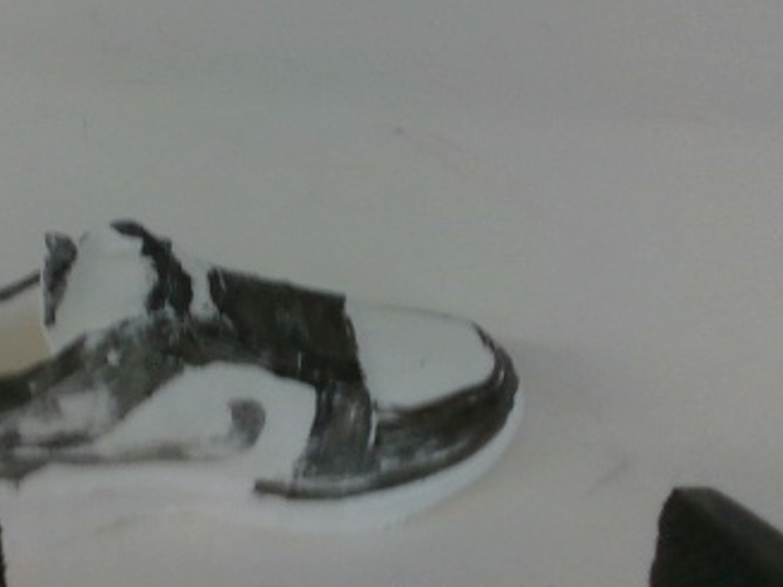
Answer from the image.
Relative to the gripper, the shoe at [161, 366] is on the left.
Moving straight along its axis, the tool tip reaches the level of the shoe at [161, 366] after 14 centimetres.
